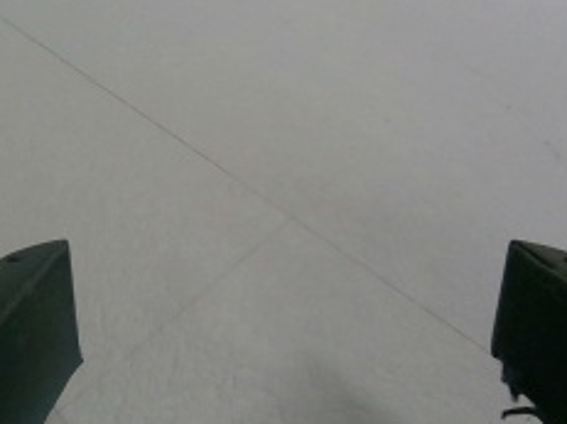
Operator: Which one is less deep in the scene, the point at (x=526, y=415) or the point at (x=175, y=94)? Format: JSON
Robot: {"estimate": "point at (x=526, y=415)"}
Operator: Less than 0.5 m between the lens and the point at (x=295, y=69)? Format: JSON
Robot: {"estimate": true}
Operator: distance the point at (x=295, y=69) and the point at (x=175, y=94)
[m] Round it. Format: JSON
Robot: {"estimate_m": 0.05}
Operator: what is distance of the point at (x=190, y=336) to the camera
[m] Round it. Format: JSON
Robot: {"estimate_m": 0.15}
